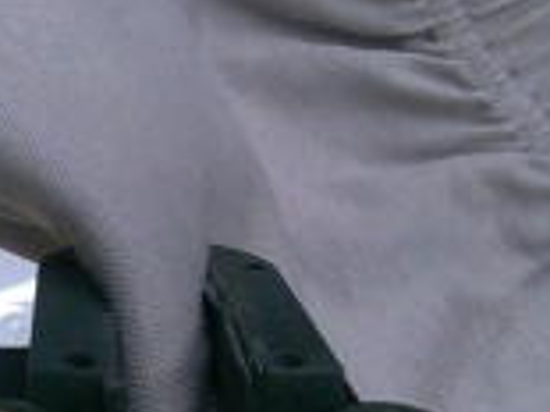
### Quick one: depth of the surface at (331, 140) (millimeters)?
188 millimeters, roughly.

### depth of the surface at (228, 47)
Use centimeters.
It's about 19.0 centimeters away.

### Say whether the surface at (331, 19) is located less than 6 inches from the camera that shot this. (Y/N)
N

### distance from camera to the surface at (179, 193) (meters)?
0.109 meters or so.

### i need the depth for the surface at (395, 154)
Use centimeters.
The surface at (395, 154) sits about 19.1 centimeters away.

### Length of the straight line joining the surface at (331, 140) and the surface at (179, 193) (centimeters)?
~8.4 centimeters

